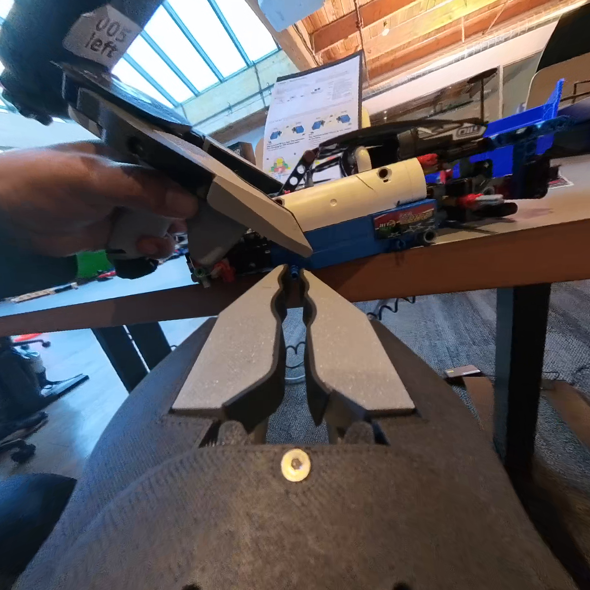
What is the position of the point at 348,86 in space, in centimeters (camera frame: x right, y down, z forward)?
(15.3, -60.4, 71.6)

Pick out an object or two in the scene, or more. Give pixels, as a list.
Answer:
- small blue pin (294, 271)

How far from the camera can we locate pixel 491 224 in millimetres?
148

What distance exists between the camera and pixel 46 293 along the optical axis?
18.38 inches

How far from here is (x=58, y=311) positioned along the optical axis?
0.295 m

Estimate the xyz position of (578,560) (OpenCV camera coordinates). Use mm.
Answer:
(504, 472, 440)

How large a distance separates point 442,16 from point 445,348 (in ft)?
22.115

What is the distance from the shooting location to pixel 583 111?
1.308 feet

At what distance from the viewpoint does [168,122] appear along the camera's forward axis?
0.142 metres

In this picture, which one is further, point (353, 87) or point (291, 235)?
point (353, 87)

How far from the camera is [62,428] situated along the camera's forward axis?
1.253m

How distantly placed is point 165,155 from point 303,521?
0.471 feet

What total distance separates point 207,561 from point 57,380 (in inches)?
97.47

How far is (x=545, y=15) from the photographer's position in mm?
4430

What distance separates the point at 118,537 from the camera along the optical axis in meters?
0.041

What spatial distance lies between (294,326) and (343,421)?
149.3 cm

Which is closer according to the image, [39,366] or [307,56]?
[39,366]

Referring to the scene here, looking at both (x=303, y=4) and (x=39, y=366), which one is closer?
(x=39, y=366)
